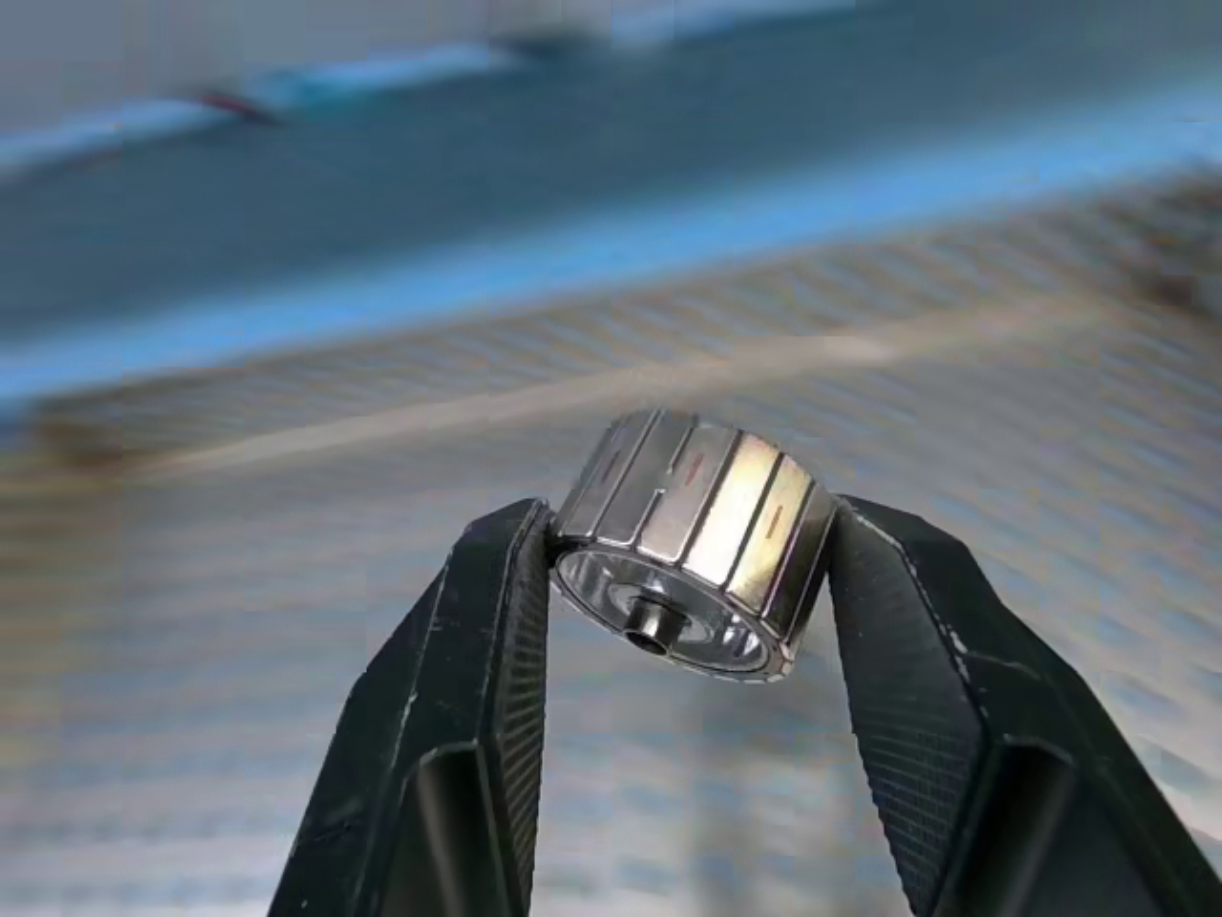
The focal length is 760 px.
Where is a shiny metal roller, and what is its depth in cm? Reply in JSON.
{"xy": [695, 543], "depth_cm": 8.8}
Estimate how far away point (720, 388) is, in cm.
24.4
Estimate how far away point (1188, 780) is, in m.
0.142
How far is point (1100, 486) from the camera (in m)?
0.187
